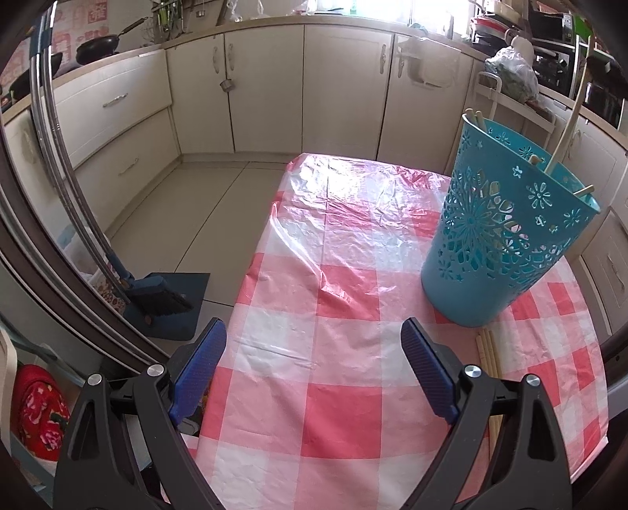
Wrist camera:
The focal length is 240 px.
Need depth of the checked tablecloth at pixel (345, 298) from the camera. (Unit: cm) 20.6cm
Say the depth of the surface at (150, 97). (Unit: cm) 77.2cm
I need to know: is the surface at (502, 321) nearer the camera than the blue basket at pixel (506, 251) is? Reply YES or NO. NO
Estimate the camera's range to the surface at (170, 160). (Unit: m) 1.130m
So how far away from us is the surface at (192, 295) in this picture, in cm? 67.3cm
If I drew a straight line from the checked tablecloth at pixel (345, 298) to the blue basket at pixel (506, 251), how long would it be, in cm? 13.6cm
